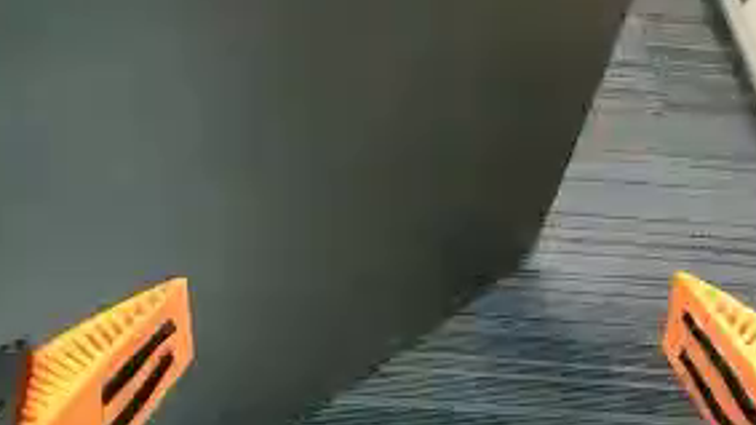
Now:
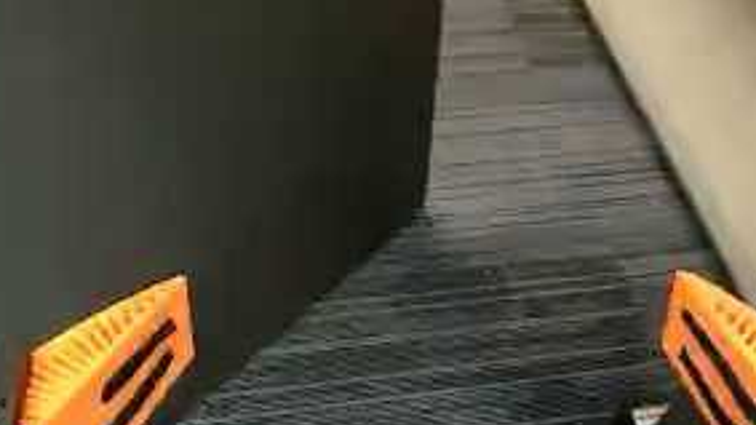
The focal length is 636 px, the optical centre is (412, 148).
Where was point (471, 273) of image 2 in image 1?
[571, 347]
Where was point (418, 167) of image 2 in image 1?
[537, 211]
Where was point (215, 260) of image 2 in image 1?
[309, 319]
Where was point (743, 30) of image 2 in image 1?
out of view
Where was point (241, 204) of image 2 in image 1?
[348, 267]
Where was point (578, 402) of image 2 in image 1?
out of view
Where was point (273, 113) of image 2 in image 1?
[402, 178]
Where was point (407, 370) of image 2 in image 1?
out of view
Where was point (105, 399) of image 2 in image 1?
on the gripper
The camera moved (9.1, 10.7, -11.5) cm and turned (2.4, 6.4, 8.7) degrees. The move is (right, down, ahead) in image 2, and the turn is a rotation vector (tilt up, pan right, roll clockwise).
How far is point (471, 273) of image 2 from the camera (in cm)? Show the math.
In image 1: (571, 347)
Lens distortion: small
With the camera's turn undone = (571, 347) rotated by (-2.4, -6.4, -8.7) degrees = (529, 351)
Parallax in y = 351 − 273 = 78 px
Pixels from centre = 351 − 148 = 203 px
Depth = (focal length × move down − pixels from centre × move ahead) ÷ parallax = (636 × 10.7 − 203 × (-11.5)) ÷ 78 = (6805.2 − (-2334.5)) ÷ 78 = 9139.7 ÷ 78 = 117.2 cm
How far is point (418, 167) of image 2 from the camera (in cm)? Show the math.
In image 1: (537, 211)
Lens distortion: small
With the camera's turn undone = (537, 211) rotated by (-2.4, -6.4, -8.7) degrees = (475, 223)
Parallax in x = 475 − 418 = 57 px
Pixels from centre = 475 − 412 = 63 px
Depth = (focal length × move right − pixels from centre × move ahead) ÷ parallax = (636 × 9.1 − 63 × (-11.5)) ÷ 57 = (5787.6 − (-724.5)) ÷ 57 = 6512.1 ÷ 57 = 114.2 cm
